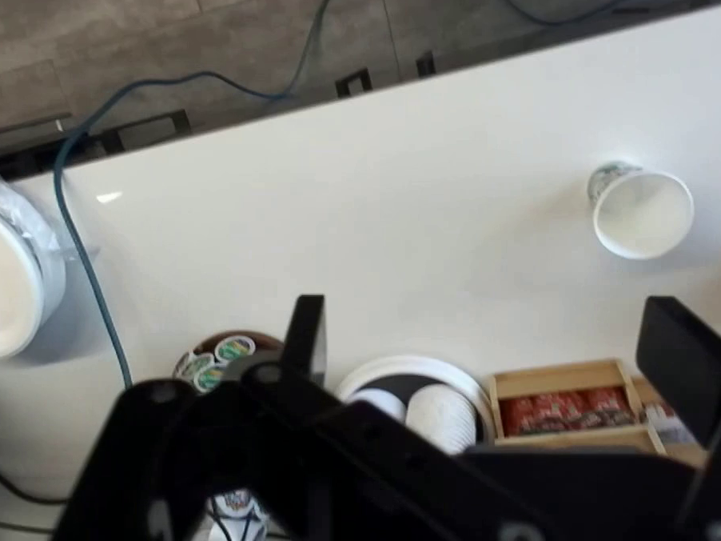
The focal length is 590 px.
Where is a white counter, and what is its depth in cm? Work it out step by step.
Pixel: (334, 206)
Opposite edges: (469, 70), (543, 364)
Size in pixels = √((543 − 469)² + (364 − 70)²) = 303 px
Physical size ≈ 37.9 cm
Distance from the camera = focal length × physical size / size in pixels = 590 × 37.9 / 303 = 73.8 cm
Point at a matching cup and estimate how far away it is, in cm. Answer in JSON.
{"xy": [643, 212], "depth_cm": 59.3}
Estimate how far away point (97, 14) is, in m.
1.347
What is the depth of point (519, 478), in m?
0.090
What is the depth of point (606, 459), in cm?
9.5
